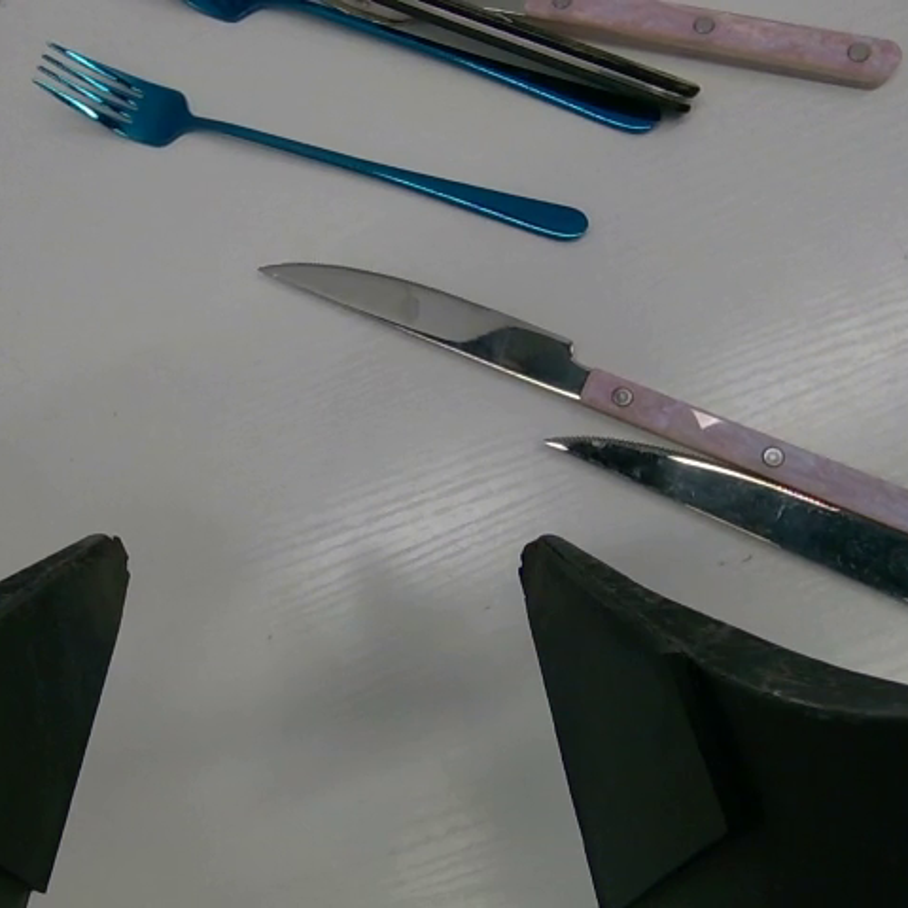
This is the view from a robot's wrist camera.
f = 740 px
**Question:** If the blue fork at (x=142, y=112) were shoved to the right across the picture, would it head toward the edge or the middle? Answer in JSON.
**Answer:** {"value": "the middle"}

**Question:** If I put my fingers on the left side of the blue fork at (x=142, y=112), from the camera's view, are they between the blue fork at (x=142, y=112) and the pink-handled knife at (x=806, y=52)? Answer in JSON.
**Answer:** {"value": "no"}

